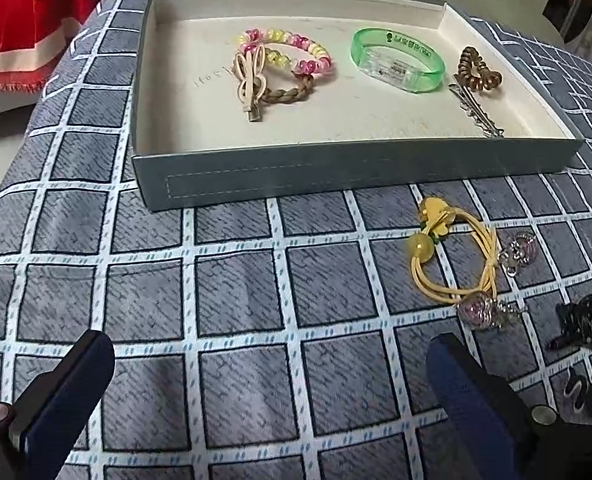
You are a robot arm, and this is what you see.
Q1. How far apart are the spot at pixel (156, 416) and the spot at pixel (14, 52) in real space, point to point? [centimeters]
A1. 86.3

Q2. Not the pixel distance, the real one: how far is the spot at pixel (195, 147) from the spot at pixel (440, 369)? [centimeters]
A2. 15.2

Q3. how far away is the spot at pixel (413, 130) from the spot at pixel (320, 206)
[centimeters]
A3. 8.9

